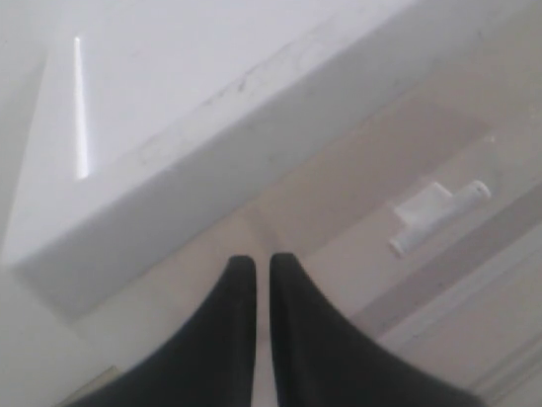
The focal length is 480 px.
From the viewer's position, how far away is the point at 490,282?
22.3cm

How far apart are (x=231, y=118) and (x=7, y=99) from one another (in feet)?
0.830

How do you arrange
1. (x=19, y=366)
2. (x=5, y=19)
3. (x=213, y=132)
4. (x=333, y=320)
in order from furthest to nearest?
(x=19, y=366), (x=5, y=19), (x=213, y=132), (x=333, y=320)

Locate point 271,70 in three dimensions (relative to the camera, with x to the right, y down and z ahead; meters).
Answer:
(0.000, -0.031, 0.110)

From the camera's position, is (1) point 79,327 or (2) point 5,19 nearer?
(1) point 79,327

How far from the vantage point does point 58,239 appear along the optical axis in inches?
4.03

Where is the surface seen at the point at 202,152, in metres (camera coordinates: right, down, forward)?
(-0.015, -0.011, 0.105)

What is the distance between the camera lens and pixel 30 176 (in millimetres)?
137

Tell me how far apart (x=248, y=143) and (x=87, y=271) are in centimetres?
4.5

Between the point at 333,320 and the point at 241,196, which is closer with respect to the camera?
the point at 333,320

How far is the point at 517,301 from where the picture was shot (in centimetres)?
22.5

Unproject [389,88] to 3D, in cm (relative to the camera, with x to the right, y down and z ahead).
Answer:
(2.7, -2.7, 11.2)

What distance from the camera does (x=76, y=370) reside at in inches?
16.85

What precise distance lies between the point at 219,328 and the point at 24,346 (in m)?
0.379

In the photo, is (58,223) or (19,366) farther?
(19,366)

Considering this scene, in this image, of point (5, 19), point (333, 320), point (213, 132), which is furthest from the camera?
point (5, 19)

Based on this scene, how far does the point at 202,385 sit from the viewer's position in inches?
2.42

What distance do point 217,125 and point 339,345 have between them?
2.13 inches

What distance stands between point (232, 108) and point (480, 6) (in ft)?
0.200

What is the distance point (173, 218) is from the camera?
109 mm

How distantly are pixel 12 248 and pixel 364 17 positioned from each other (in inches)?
3.66

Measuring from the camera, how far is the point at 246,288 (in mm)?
95

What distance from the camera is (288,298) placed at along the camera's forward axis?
3.58 inches
